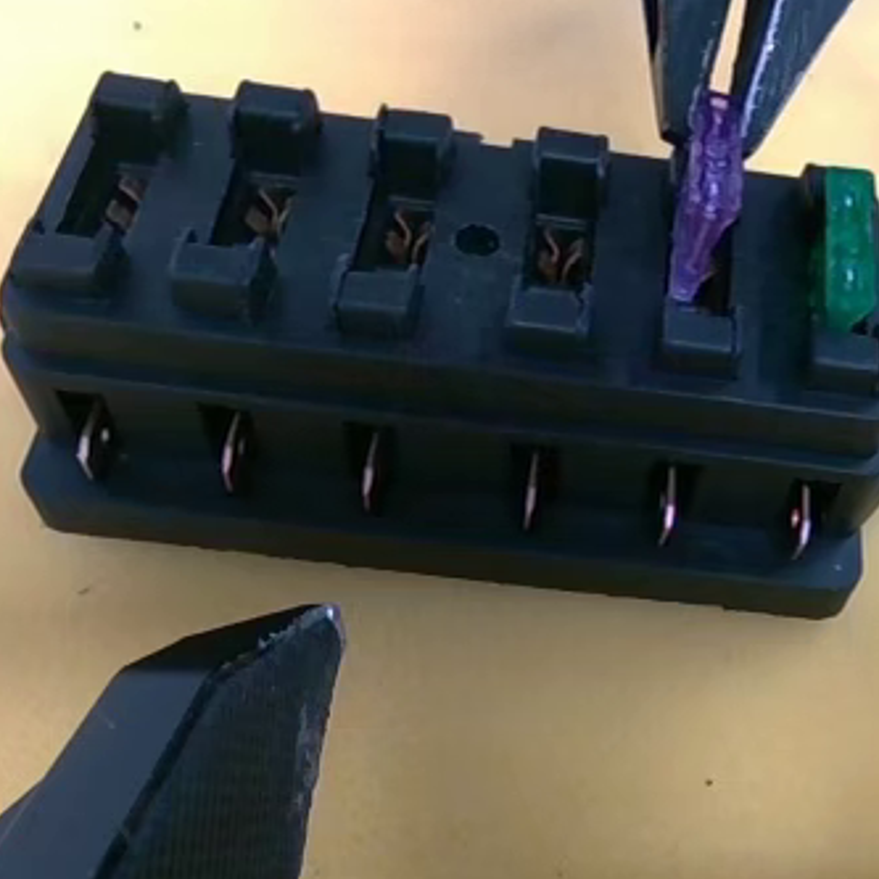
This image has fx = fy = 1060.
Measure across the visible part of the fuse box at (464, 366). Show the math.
True size ≈ 5.0 cm
Edge pixels: (440, 575), (491, 145)
Size in the image = √((491 - 440)² + (575 - 145)²) = 433 px
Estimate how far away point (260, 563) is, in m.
0.125
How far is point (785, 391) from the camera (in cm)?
10.9
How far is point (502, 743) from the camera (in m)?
0.117
